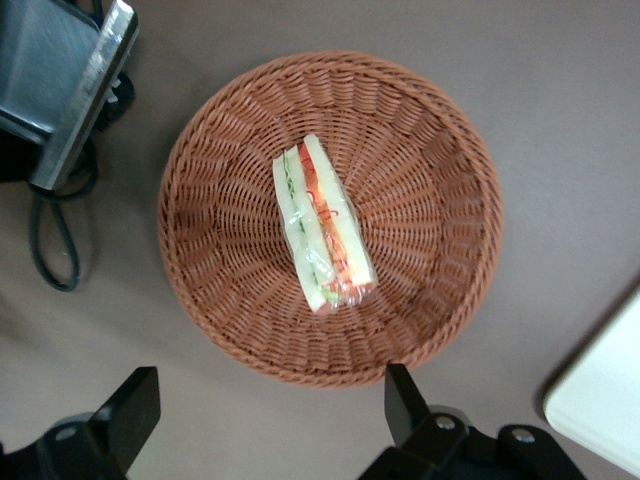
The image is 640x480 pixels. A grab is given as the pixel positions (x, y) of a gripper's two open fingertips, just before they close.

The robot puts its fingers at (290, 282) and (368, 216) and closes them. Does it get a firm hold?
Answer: Yes

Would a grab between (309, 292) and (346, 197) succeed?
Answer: No

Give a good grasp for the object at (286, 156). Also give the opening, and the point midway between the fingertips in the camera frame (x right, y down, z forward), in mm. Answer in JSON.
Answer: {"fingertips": [[284, 274], [372, 217]], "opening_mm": 79, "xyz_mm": [3, 1, 288]}

